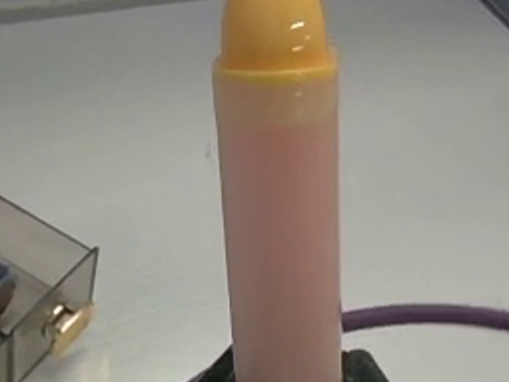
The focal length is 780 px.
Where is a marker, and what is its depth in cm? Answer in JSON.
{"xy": [278, 65], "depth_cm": 8.3}
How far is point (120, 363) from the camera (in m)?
0.503
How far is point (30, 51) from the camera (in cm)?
65.1
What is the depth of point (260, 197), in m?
0.089
